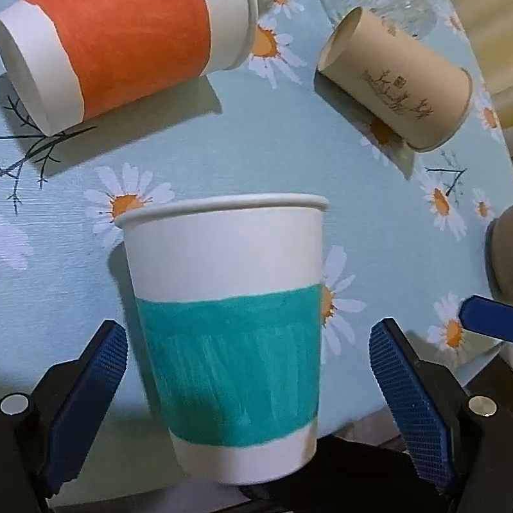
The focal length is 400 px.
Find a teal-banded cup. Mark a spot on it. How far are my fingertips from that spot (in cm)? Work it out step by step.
Where the fingertips would meet: at (251, 327), depth ≈ 13.1 cm
Teal-banded cup: at (225, 274), depth ≈ 10.5 cm
Forward = object depth - fingertip depth = 10.5 - 13.1 = -2.6 cm
Right of the fingertips ≈ -0.7 cm
Down from the fingertips ≈ -2.1 cm
Total distance = √(forward² + right² + down²) = √((-2.6)² + (-0.7)² + (-2.1)²) = 3.4 cm
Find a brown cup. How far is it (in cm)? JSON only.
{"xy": [397, 77], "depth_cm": 21.0}
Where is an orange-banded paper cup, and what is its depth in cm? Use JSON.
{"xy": [161, 13], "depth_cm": 12.4}
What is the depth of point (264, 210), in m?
0.107
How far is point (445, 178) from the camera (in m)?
0.294
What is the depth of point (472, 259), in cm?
29.2
